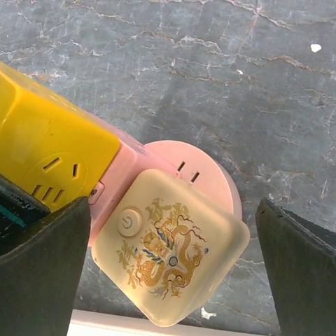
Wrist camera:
the beige dragon-printed cube seen at <170, 248> est. width ... 60 mm
estimated depth of the beige dragon-printed cube seen at <170, 248> ... 134 mm
